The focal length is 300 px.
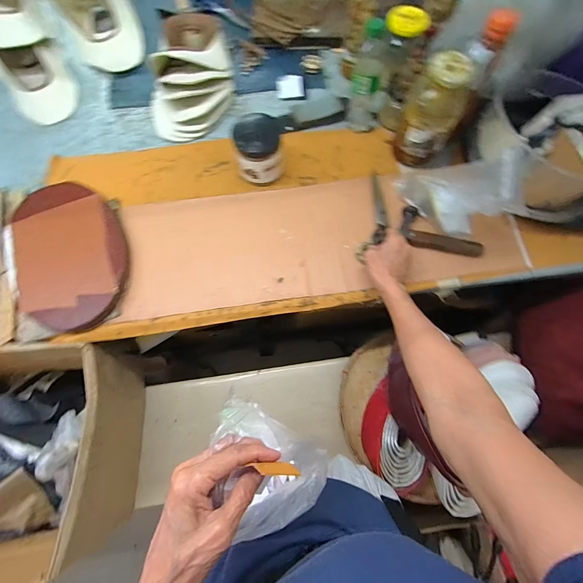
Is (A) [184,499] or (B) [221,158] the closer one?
(A) [184,499]

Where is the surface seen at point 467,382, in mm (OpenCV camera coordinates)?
(180, 93, 306)

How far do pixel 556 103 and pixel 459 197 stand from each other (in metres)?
0.227

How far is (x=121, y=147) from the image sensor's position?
2.159ft

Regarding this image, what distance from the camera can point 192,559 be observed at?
0.205 m

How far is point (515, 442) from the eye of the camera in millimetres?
238

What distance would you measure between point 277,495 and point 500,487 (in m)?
0.197

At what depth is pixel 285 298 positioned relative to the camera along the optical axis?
1.736 feet

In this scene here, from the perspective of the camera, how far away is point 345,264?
550 millimetres

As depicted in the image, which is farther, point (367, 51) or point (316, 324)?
point (316, 324)

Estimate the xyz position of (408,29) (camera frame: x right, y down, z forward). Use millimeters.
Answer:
(220, -491, 561)

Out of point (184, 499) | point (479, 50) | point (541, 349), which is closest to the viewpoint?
point (184, 499)

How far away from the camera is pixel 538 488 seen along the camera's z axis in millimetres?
199

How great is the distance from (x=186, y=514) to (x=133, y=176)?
618 millimetres

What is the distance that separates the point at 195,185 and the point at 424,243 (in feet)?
1.508

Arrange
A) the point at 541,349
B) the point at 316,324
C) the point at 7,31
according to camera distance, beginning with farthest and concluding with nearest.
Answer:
the point at 316,324
the point at 7,31
the point at 541,349

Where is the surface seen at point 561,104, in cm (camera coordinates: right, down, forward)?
(43.5, -30.2, 48.2)

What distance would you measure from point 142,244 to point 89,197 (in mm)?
159

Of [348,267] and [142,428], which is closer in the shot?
[348,267]

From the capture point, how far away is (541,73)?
0.540 m

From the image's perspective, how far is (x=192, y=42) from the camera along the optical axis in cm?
66.5

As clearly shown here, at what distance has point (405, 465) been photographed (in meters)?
0.576

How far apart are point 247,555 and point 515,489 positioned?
10.01 inches
